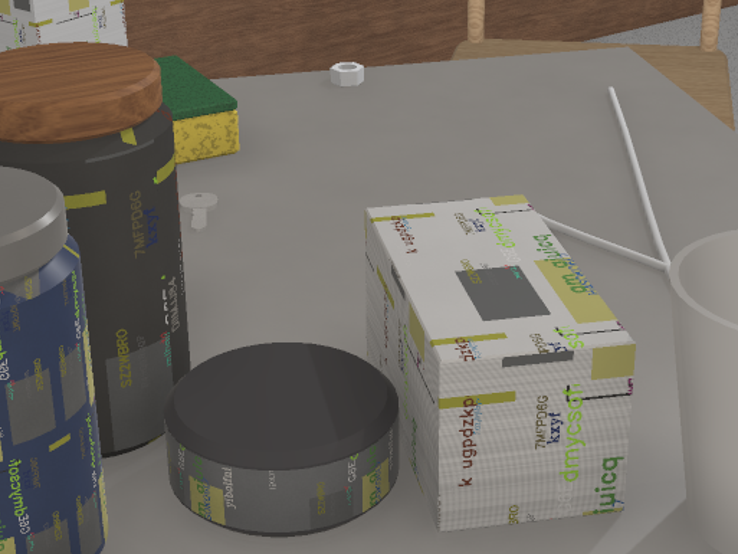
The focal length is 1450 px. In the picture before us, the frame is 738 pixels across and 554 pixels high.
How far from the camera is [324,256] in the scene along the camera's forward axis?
70.8 centimetres

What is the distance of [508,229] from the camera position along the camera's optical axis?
56.8 centimetres

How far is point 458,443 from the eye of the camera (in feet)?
1.60

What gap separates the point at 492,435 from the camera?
49.0 cm

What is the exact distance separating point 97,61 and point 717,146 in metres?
0.43

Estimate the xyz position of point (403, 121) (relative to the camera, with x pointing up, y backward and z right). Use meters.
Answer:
(0.094, -0.880, 0.021)

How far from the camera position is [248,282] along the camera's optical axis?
0.68 metres

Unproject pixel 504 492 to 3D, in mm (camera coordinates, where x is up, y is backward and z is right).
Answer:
(-74, -501, 46)

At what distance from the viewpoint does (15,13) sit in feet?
2.39

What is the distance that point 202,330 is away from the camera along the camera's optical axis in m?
0.64

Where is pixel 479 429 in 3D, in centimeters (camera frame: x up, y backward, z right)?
(-5.1, -48.8, 3.7)

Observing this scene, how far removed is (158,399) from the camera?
0.55 meters

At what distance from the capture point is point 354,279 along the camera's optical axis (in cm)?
68.4
